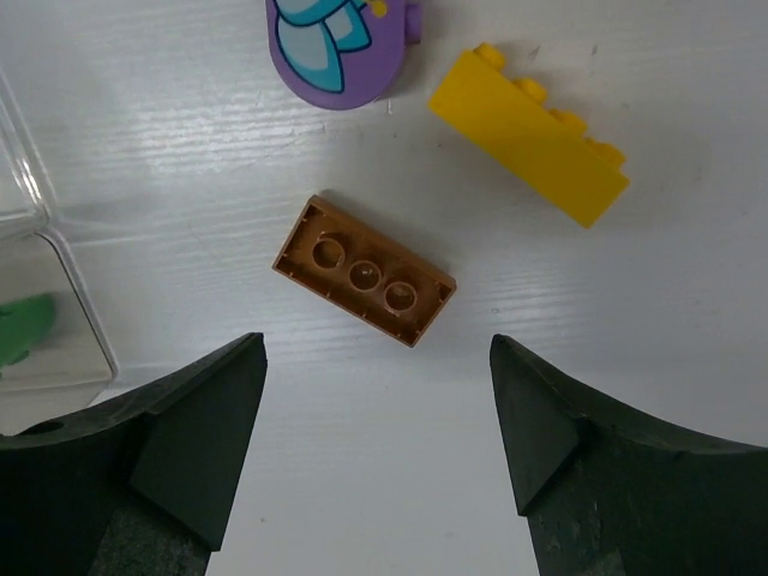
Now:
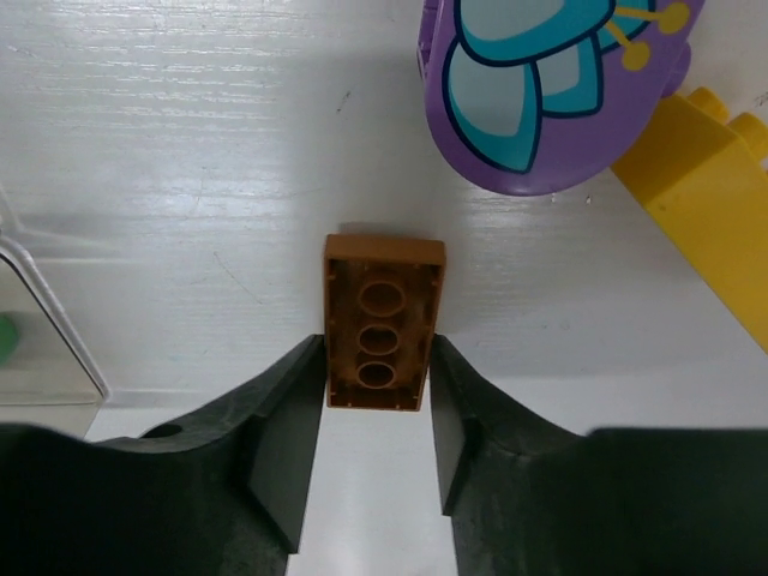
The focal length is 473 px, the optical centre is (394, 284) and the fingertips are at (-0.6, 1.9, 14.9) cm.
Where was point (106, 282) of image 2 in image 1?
[118, 259]
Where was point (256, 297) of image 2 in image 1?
[221, 260]
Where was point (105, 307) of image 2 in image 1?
[116, 283]
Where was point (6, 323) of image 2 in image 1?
[47, 302]
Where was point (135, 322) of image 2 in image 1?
[137, 295]
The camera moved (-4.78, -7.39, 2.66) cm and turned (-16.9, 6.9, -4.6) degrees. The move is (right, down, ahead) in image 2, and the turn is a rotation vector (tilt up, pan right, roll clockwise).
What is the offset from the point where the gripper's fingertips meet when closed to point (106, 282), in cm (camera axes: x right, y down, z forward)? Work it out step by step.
In image 1: (118, 259)
Lens distortion: small
Corrected for the turn = (118, 259) rotated by (16.9, -6.9, 4.6) degrees = (20, 74)
Parallax in y = 74 - 282 = -208 px
Pixels from centre = 74 - 284 = -210 px
Depth = (focal length * move down - pixels from centre * move ahead) / parallax = (473 * (-7.39) - (-210) * 2.66) / (-208) = (-3495.47 - (-558.6)) / (-208) = -2936.87 / (-208) = 14.1 cm
Right of the camera = (x - centre x) * depth / focal length = (106 - 394) * 14.1 / 473 = -8.6 cm
Down from the camera = (y - centre y) * depth / focal length = (282 - 284) * 14.1 / 473 = -0.1 cm
From the fingertips = (right, down, depth) - fingertips = (-8.6, -0.1, 14.1) - (-0.6, 1.9, 14.9) = (-8.0, -2.0, -0.8) cm
Between the fingers? no
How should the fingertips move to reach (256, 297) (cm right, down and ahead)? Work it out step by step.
In image 1: (221, 260)
Lens distortion: small
Corrected for the turn = (221, 260) rotated by (16.9, -6.9, 4.6) degrees = (147, 89)
Parallax in y = 89 - 297 = -208 px
Pixels from centre = 89 - 284 = -195 px
Depth = (focal length * move down - pixels from centre * move ahead) / parallax = (473 * (-7.39) - (-195) * 2.66) / (-208) = (-3495.47 - (-518.7)) / (-208) = -2976.77 / (-208) = 14.3 cm
Right of the camera = (x - centre x) * depth / focal length = (256 - 394) * 14.3 / 473 = -4.2 cm
Down from the camera = (y - centre y) * depth / focal length = (297 - 284) * 14.3 / 473 = 0.4 cm
From the fingertips = (right, down, depth) - fingertips = (-4.2, 0.4, 14.3) - (-0.6, 1.9, 14.9) = (-3.6, -1.5, -0.6) cm
Between the fingers? maybe
